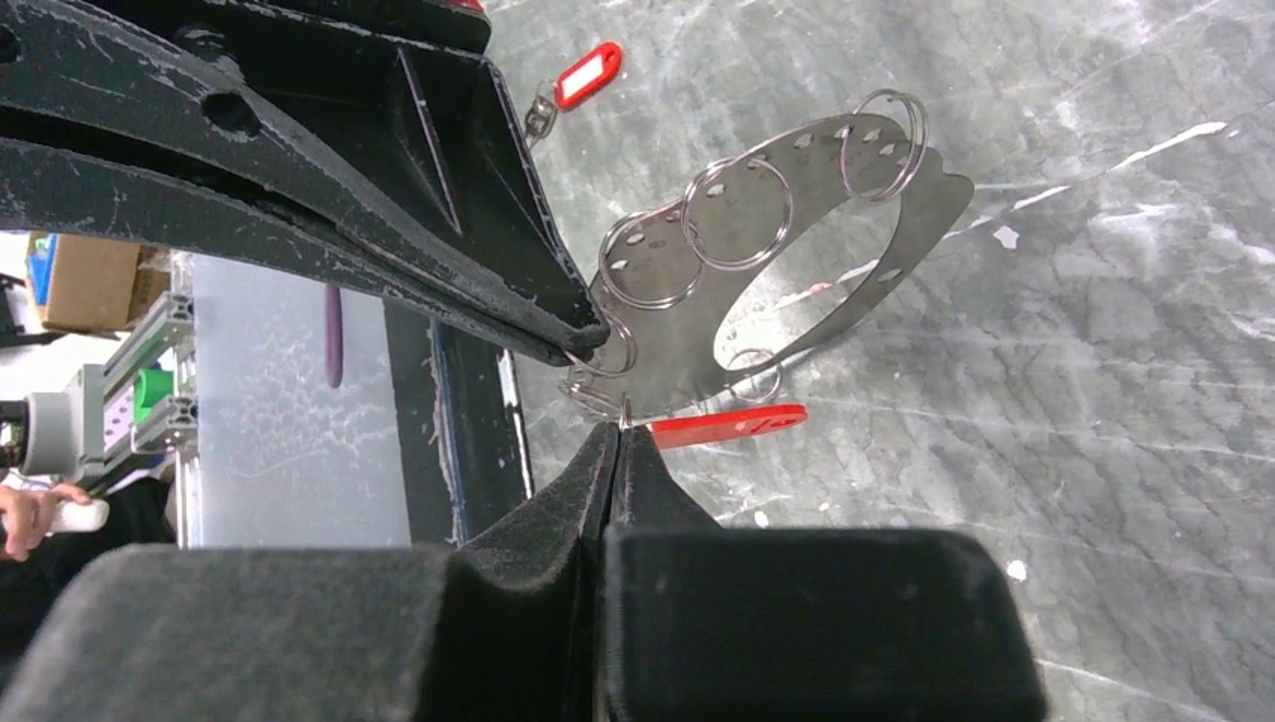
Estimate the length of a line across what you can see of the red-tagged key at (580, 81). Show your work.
Physical span ≈ 4.8 cm
Endpoints: (555, 100), (622, 50)
Span in the image = √((622 − 555)² + (100 − 50)²) = 84 px
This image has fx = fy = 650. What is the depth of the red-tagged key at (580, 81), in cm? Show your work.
Distance from the camera = focal length × physical span ÷ span in the image = 650 × 4.8 ÷ 84 = 37.1 cm
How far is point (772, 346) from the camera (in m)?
0.276
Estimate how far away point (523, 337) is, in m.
0.140
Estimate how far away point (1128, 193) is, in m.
0.203
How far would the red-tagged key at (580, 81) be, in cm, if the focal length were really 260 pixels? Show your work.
Distance from the camera = focal length × physical span ÷ span in the image = 260 × 4.8 ÷ 84 = 14.9 cm
